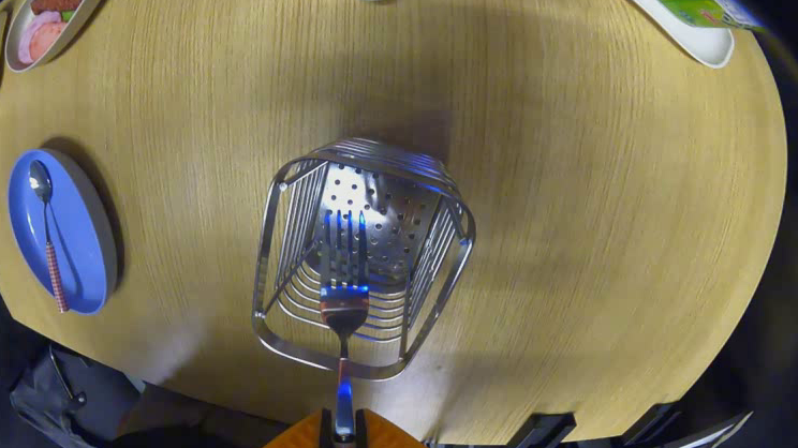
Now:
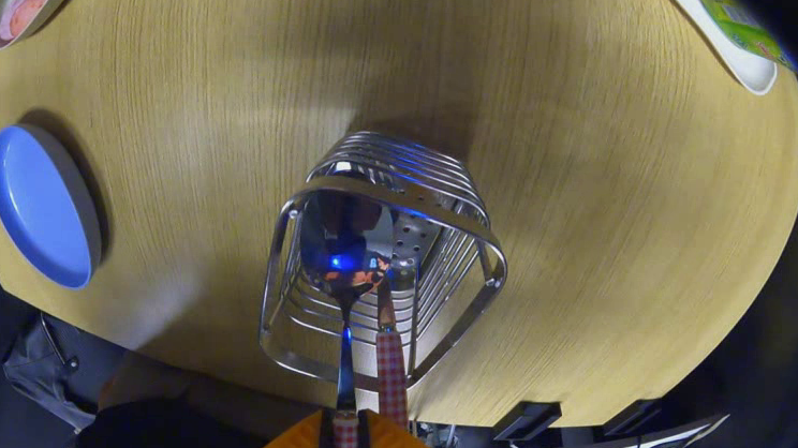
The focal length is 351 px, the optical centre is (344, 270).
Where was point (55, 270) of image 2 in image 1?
[69, 296]
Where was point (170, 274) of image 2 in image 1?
[177, 294]
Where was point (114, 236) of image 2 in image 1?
[128, 260]
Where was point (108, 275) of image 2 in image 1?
[122, 301]
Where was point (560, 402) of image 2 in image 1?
[573, 412]
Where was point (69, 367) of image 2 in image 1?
[76, 401]
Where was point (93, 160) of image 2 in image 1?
[108, 183]
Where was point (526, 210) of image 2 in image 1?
[508, 207]
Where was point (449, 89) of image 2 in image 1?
[423, 100]
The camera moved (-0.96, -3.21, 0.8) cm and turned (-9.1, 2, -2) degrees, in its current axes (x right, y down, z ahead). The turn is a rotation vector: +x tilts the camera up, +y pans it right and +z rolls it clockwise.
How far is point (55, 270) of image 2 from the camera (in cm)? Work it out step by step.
In image 1: (69, 296)
Lens distortion: too large to triangulate
Estimated depth ≈ 33.1 cm
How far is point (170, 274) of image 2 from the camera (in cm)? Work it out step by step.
In image 1: (177, 294)
Lens distortion: too large to triangulate
Estimated depth ≈ 29.3 cm
